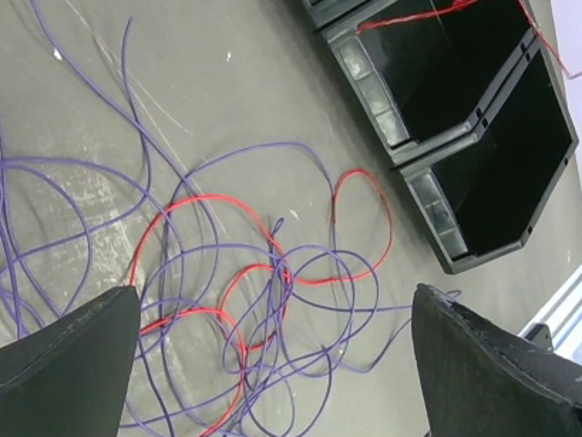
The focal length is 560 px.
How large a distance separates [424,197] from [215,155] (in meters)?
0.180

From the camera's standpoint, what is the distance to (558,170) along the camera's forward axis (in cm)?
51.1

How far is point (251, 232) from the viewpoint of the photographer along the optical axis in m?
0.382

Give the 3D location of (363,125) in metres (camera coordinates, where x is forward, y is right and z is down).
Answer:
(0.455, 0.058, -0.075)

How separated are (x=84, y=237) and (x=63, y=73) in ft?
0.295

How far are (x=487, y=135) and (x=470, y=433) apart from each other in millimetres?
507

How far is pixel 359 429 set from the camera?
18.01 inches

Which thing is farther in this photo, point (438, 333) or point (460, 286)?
point (460, 286)

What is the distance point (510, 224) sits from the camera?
0.489m

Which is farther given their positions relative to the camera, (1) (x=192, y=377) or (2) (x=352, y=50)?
(2) (x=352, y=50)

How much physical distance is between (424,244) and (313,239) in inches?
5.49

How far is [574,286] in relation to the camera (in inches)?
28.12

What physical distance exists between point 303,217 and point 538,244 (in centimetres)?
37.1

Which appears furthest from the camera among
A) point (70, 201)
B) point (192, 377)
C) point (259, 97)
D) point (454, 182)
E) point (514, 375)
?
point (454, 182)

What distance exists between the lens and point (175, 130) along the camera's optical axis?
34.2 centimetres

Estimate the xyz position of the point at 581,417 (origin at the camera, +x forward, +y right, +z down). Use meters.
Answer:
(0.067, 0.035, 0.024)

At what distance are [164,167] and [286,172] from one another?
0.098m

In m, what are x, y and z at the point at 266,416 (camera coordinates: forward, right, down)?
(0.394, -0.018, 0.141)

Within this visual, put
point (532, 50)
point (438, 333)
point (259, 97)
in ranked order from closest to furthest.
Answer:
1. point (438, 333)
2. point (259, 97)
3. point (532, 50)

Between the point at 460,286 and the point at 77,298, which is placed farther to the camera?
the point at 460,286

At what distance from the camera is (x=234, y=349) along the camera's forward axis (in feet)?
1.226

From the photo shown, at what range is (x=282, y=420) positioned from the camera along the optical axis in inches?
15.86

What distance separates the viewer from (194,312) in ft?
1.159
